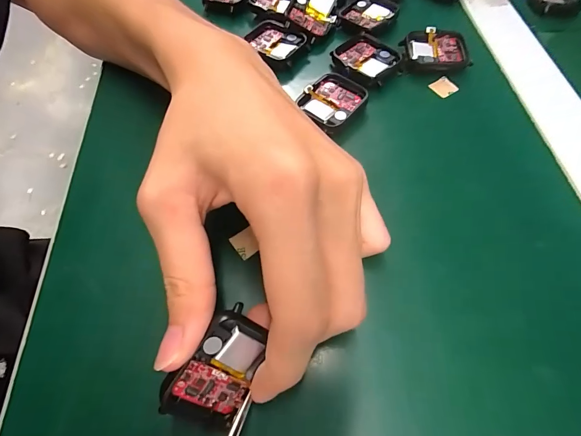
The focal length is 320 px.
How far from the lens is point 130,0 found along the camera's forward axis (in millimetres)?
178

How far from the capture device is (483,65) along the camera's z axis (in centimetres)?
23.3

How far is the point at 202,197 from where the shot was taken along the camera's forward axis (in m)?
0.13

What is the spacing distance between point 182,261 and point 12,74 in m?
1.67

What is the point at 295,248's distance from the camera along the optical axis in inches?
3.98

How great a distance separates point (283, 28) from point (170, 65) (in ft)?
0.42

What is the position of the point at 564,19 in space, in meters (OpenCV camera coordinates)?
(0.227, -0.165, 0.265)

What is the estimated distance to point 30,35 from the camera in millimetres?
1238

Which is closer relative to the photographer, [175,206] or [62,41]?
[175,206]

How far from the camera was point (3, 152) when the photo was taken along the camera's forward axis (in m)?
1.18

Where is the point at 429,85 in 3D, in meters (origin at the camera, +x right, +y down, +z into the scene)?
(0.099, -0.094, 0.226)

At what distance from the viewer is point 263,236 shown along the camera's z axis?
4.07 inches

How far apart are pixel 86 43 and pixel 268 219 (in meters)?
0.23

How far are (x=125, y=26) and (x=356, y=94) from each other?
0.14 m

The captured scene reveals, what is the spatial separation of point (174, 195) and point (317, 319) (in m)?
0.07

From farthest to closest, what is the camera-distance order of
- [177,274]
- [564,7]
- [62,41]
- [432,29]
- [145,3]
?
1. [62,41]
2. [564,7]
3. [432,29]
4. [145,3]
5. [177,274]

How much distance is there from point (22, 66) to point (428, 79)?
5.376ft

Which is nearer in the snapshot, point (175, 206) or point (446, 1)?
point (175, 206)

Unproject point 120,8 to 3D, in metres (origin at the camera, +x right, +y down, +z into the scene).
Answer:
(-0.098, -0.120, 0.183)

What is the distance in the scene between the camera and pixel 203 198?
0.420 ft

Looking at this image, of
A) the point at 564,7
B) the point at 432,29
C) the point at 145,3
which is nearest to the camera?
the point at 145,3

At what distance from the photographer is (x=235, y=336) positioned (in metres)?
0.13

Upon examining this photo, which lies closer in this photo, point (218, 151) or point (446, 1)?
point (218, 151)
